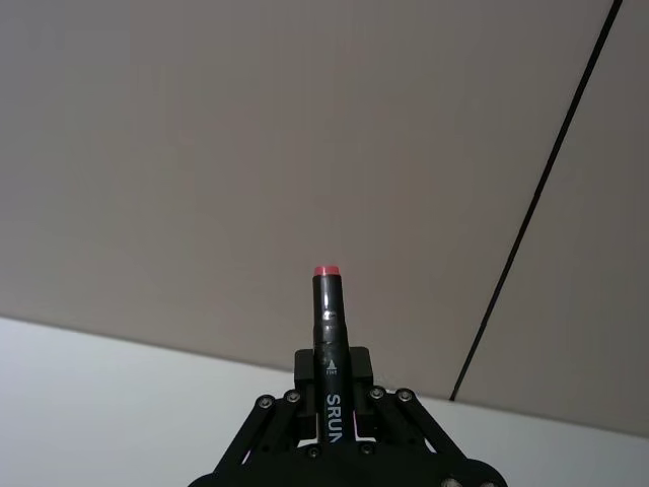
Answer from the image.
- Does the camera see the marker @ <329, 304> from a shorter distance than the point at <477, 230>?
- yes
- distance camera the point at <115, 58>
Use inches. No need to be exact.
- 9 inches
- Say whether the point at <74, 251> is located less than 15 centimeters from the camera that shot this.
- no
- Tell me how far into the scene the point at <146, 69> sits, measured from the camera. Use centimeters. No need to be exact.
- 23 centimeters
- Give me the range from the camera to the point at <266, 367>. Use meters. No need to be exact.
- 0.37 meters
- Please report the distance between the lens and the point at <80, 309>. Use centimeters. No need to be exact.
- 37 centimeters
